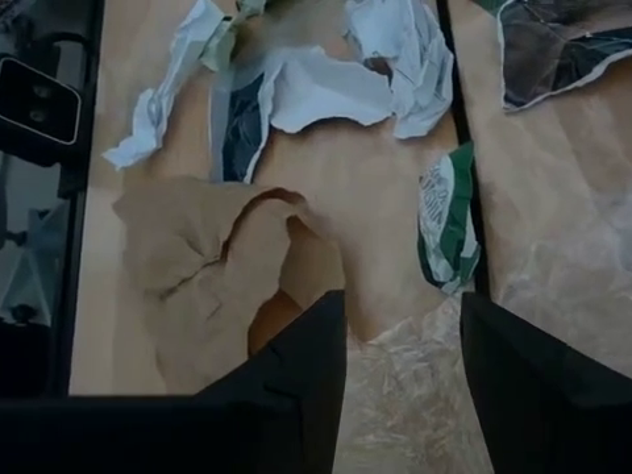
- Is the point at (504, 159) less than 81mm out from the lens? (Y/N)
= N
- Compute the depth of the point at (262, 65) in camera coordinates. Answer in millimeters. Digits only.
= 205
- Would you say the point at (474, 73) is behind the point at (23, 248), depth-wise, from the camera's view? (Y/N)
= N
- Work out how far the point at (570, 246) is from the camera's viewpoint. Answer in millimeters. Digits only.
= 121
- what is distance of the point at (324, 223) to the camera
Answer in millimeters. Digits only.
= 170
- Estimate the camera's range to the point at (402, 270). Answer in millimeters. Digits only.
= 147
